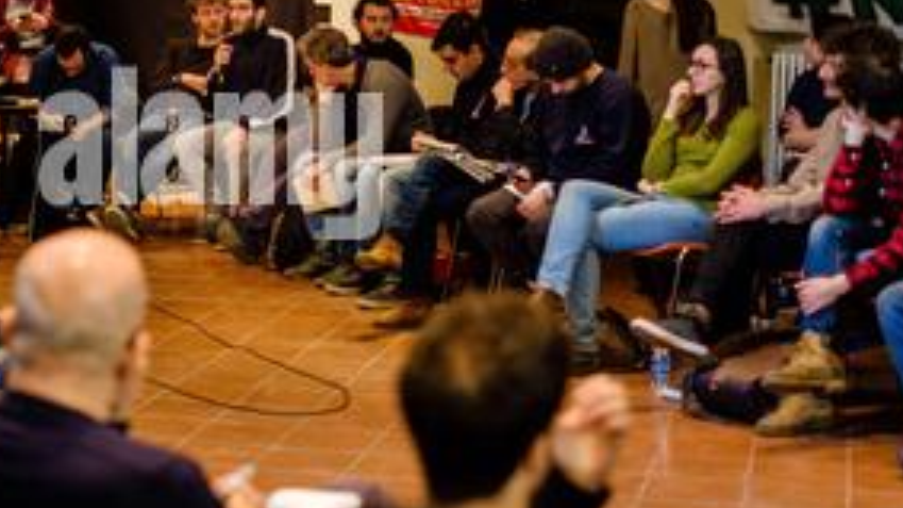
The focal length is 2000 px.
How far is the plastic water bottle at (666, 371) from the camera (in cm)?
594.9
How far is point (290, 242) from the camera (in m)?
7.781
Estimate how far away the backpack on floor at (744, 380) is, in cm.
561.3
